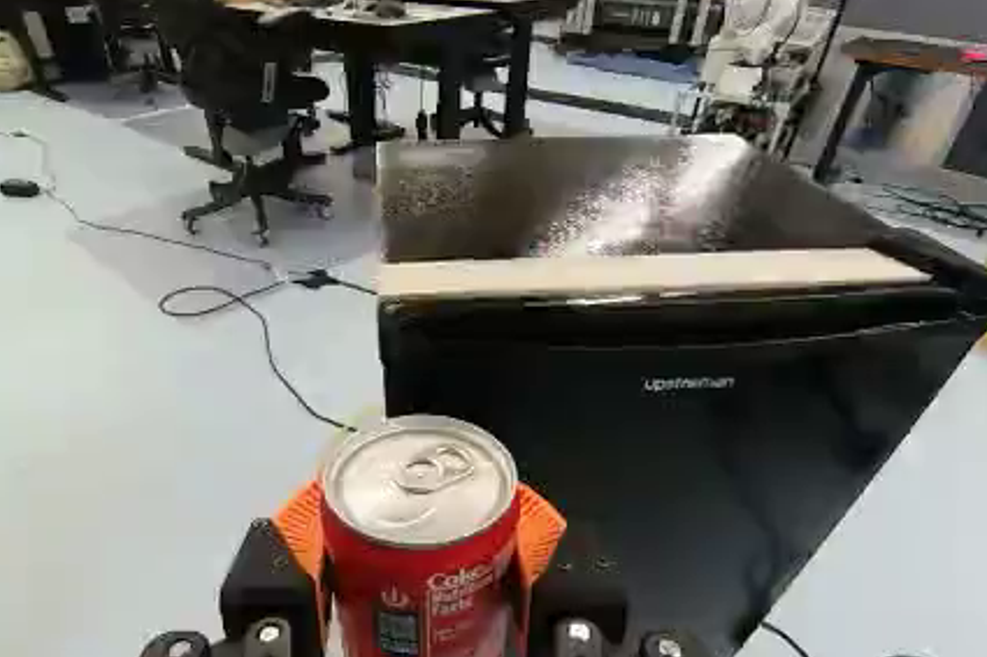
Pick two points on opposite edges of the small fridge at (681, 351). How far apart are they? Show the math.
Actual span ≈ 61.4 cm
Opposite edges: (412, 144), (861, 490)
Span in the image = √((861 - 412)² + (490 - 144)²) = 567 px
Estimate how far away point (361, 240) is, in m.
2.354
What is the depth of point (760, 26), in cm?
248.6
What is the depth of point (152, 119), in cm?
380.1
